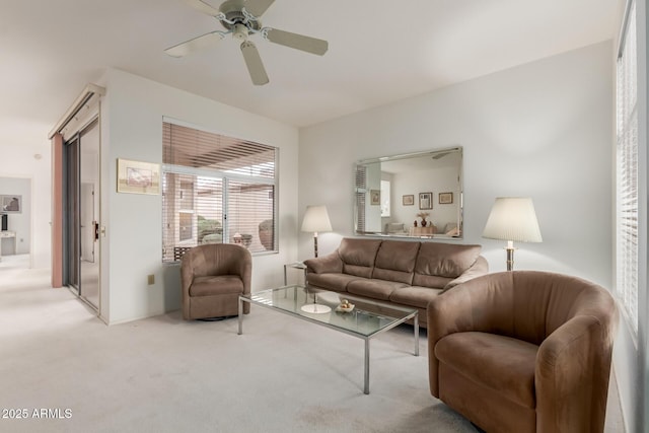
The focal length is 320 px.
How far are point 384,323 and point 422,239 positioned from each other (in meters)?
1.81

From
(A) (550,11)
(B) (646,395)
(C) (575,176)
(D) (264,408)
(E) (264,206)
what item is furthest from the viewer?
(E) (264,206)

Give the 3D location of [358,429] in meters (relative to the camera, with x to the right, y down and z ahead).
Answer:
(0.18, 1.15, 1.73)

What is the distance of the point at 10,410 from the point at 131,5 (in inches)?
107

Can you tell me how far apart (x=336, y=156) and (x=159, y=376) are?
3514mm

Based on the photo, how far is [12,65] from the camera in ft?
10.4

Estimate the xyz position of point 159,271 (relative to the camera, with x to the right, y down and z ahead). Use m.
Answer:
(-1.90, 0.63, 3.69)

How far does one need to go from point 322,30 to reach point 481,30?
1.29 meters

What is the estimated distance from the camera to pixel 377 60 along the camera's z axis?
3090 millimetres

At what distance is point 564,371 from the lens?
129 centimetres

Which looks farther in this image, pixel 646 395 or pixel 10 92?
pixel 10 92

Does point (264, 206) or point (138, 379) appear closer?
point (138, 379)

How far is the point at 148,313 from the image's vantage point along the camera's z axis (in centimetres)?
360

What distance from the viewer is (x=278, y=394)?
205 cm

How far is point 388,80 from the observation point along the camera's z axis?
11.6 feet

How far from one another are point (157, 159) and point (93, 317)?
190cm

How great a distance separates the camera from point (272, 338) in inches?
118

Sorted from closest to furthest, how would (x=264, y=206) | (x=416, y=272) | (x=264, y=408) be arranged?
(x=264, y=408)
(x=416, y=272)
(x=264, y=206)

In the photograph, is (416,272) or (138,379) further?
(416,272)

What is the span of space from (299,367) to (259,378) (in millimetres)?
324

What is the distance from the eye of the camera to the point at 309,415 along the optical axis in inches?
72.8

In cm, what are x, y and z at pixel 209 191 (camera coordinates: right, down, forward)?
(-155, -34, 429)

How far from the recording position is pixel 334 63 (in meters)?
3.16
